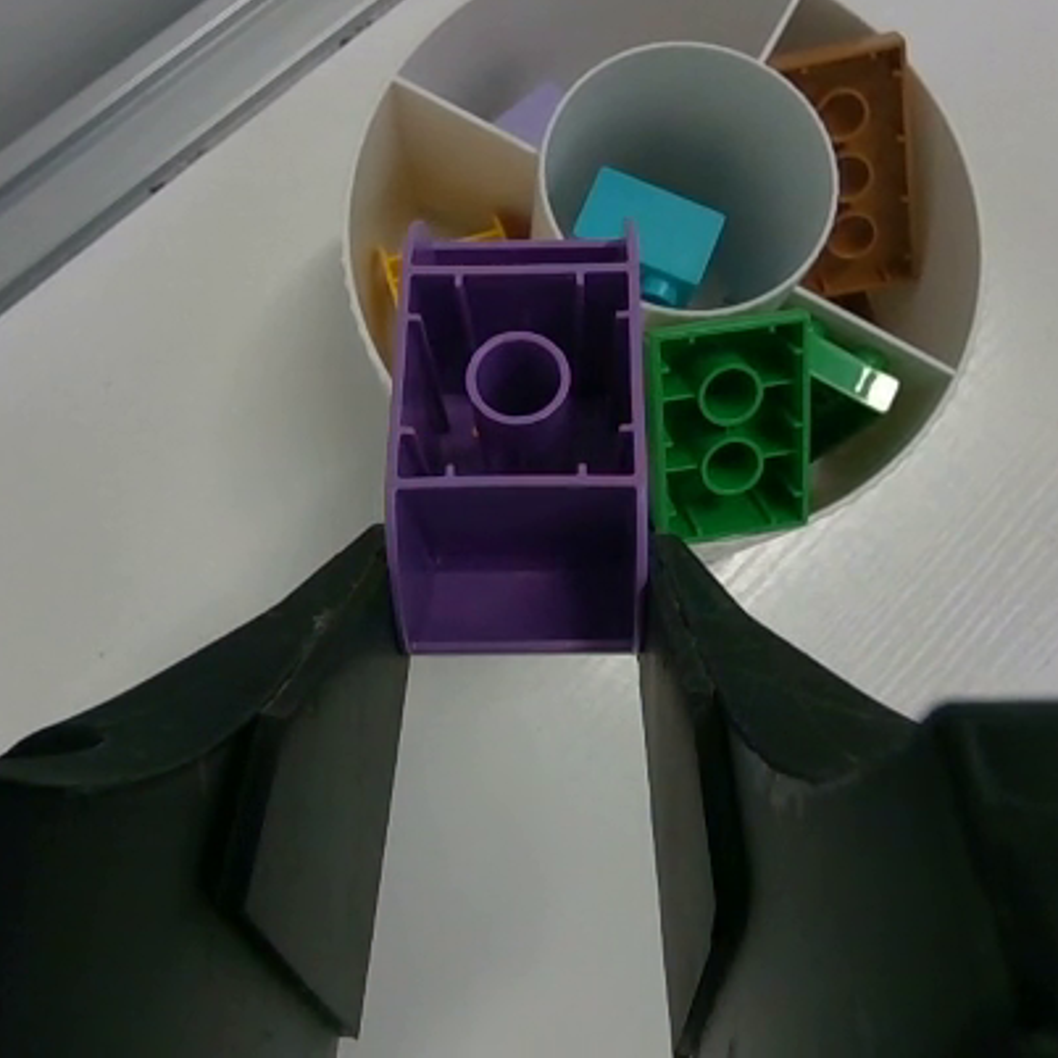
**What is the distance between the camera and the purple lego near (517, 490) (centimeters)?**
12.7 cm

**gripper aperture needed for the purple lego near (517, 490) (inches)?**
1.3 in

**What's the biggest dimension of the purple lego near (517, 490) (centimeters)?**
5.7 cm

